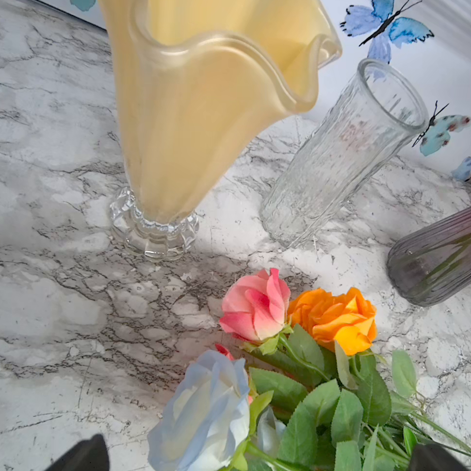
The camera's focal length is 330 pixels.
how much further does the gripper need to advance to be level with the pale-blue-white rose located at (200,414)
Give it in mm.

75mm

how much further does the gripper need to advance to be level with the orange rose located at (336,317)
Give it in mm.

176mm

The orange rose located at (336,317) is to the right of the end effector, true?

yes

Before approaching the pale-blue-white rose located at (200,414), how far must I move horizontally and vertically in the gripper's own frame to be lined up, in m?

left: 0.034m / down: 0.070m

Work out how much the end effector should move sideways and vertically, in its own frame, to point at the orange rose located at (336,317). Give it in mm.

right: 70mm / down: 74mm

